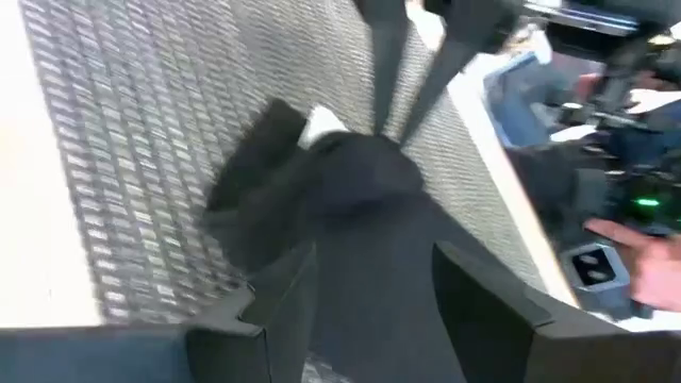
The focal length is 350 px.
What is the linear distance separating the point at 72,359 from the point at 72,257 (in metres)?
0.086

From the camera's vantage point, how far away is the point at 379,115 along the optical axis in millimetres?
174

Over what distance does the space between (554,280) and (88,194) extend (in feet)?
1.303

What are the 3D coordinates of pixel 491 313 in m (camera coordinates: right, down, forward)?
(0.031, 0.025, 0.071)

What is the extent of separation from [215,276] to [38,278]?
0.164 feet

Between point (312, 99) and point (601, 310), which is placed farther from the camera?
point (601, 310)

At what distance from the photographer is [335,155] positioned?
0.608 feet

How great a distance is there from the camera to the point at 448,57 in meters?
0.158

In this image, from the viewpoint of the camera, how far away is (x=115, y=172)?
0.119 metres

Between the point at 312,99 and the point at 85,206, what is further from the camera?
the point at 312,99

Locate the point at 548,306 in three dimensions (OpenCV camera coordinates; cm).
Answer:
(3.9, 2.1, 6.4)

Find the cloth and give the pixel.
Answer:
[362,213]

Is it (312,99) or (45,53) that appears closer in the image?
(45,53)

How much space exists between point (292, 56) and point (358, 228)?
0.114m

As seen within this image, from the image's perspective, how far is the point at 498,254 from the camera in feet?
0.945

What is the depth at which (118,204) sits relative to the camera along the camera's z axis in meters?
0.116

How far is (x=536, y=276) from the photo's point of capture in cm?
32.6

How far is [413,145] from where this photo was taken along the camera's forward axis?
0.267 metres
